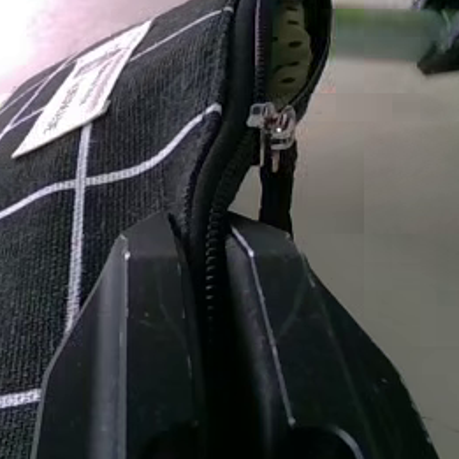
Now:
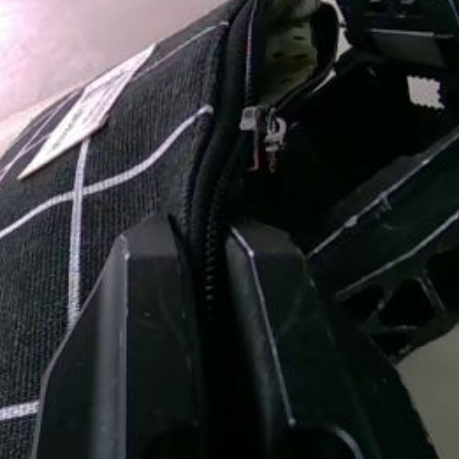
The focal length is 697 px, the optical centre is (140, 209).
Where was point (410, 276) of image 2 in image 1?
moved
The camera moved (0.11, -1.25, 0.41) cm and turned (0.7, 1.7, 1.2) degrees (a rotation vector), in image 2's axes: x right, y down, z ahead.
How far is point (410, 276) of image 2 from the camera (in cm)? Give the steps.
Match in image 1: it moved, so can't triangulate
Depth ≈ 10.3 cm
